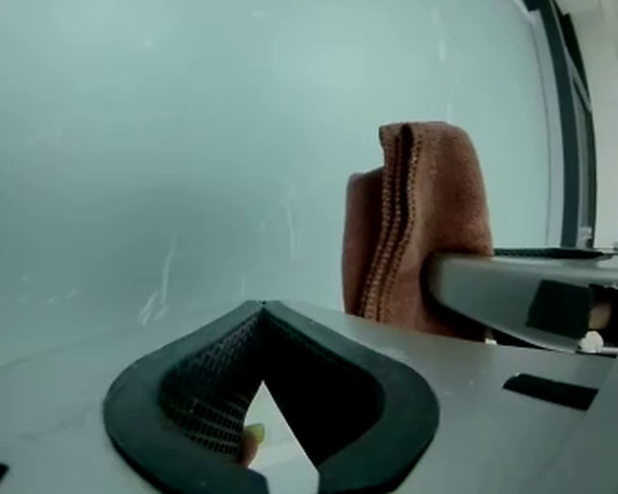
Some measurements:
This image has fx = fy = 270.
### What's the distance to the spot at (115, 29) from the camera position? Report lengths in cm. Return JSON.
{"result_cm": 16.2}

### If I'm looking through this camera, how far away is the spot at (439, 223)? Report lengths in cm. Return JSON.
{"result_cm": 13.6}

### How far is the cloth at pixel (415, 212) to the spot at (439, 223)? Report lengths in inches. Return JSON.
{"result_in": 0.7}

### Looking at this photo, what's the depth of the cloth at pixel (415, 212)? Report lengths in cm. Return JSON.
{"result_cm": 12.7}

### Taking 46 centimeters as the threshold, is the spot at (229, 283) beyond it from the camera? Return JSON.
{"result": false}

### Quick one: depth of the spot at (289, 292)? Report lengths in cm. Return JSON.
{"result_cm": 33.3}

